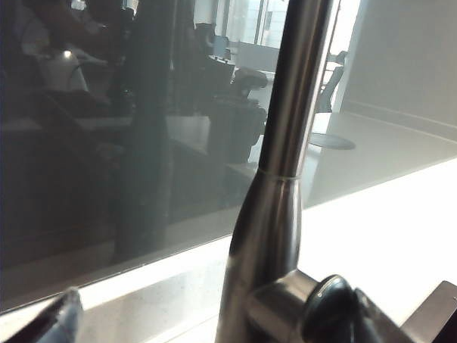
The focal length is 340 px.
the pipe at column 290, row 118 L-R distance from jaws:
right: 29 millimeters
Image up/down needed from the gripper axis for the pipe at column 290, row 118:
up
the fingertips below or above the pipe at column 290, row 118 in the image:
below
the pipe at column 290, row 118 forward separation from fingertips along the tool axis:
91 millimeters
